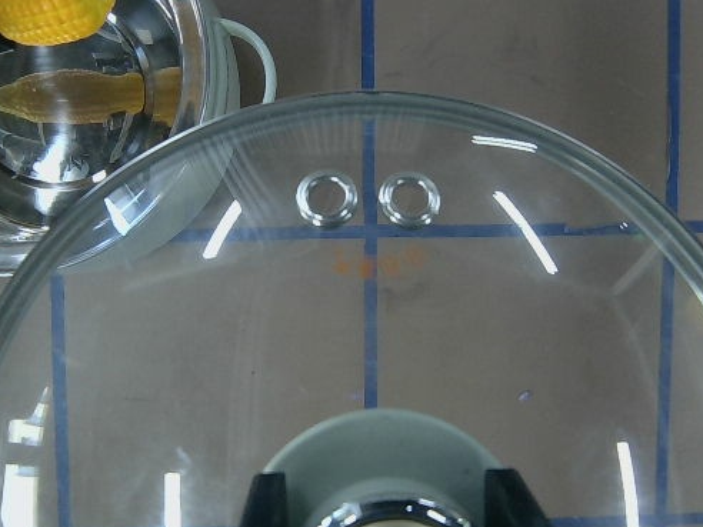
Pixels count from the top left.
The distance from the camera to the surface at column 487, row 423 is 50.5 cm.
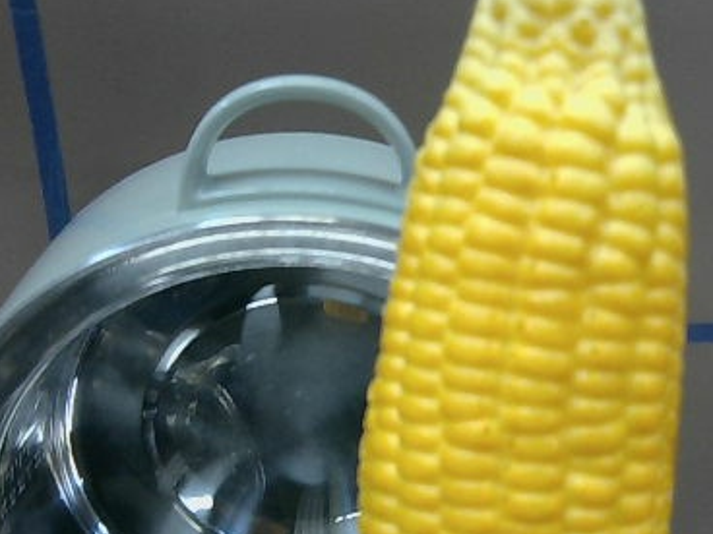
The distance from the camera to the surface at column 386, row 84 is 37.0 cm.
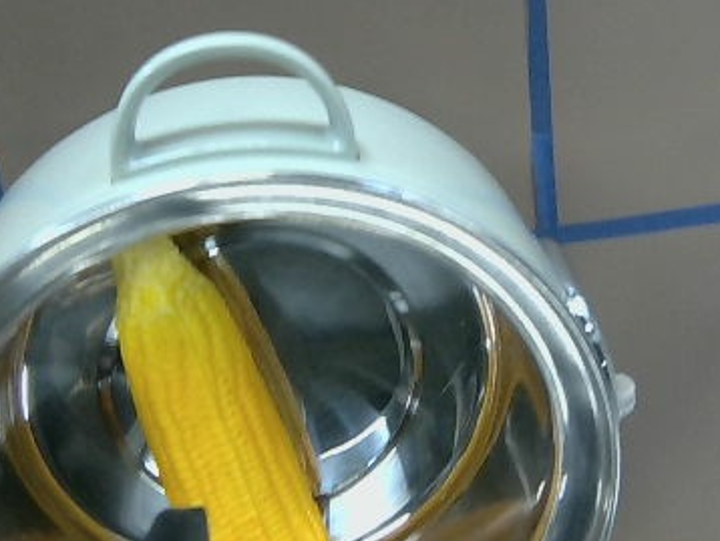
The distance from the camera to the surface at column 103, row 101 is 37.7 cm.
